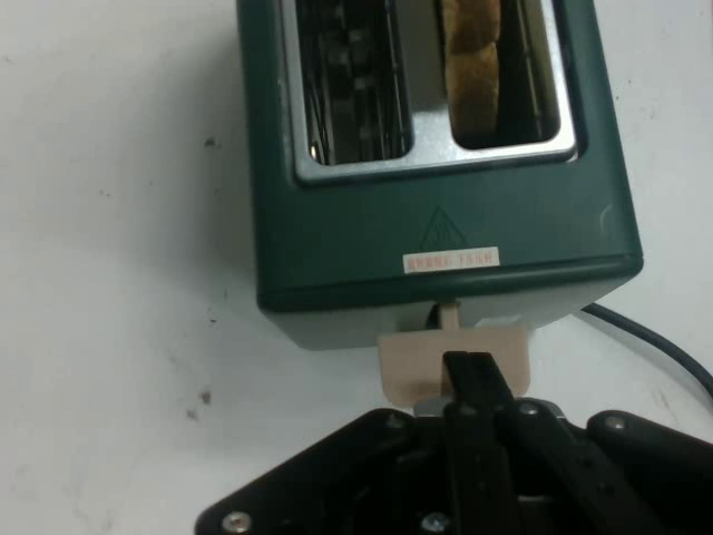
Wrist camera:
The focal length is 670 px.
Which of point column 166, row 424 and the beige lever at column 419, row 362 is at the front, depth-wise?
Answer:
The beige lever at column 419, row 362.
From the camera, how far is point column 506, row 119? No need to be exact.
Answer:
Approximately 26 centimetres.
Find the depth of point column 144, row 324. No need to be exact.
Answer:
Approximately 37 centimetres.
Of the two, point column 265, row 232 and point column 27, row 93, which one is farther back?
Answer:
Point column 27, row 93.
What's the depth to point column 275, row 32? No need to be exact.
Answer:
Approximately 23 centimetres.
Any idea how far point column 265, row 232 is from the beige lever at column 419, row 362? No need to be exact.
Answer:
Approximately 7 centimetres.
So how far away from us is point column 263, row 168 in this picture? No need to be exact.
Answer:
Approximately 22 centimetres.
